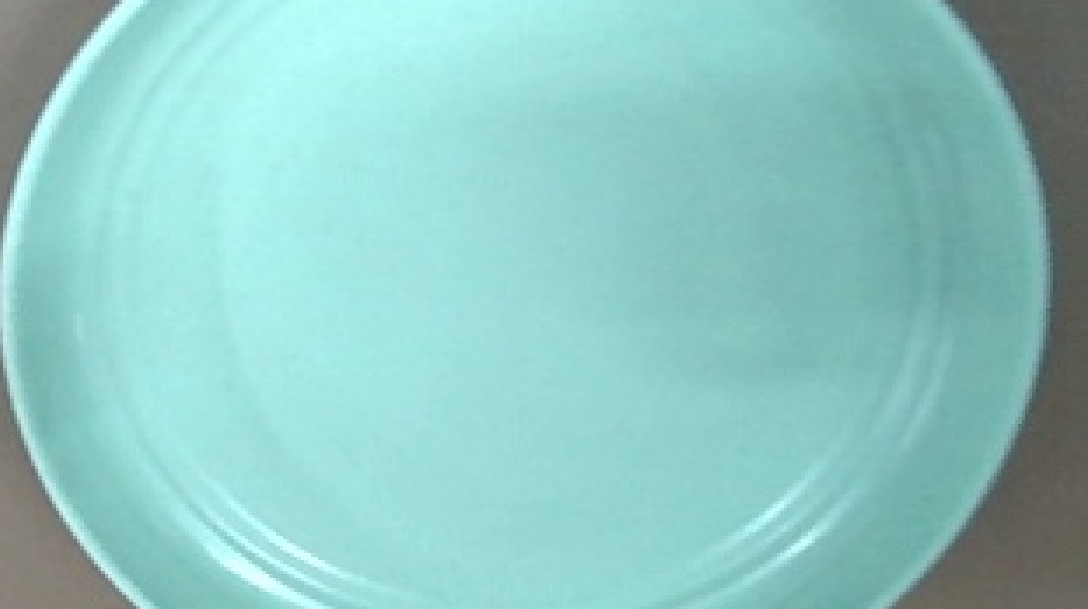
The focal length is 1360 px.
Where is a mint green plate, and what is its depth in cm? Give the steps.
Position in the image: (523, 267)
Edge pixels: (21, 161), (1028, 389)
Apparent size = √((1028 − 21)² + (389 − 161)²) = 1032 px
Physical size ≈ 19.6 cm
Distance from the camera = focal length × physical size ÷ apparent size = 1360 × 19.6 ÷ 1032 = 25.8 cm
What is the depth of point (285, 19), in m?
0.254
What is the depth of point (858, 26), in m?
0.245
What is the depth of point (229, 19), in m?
0.252
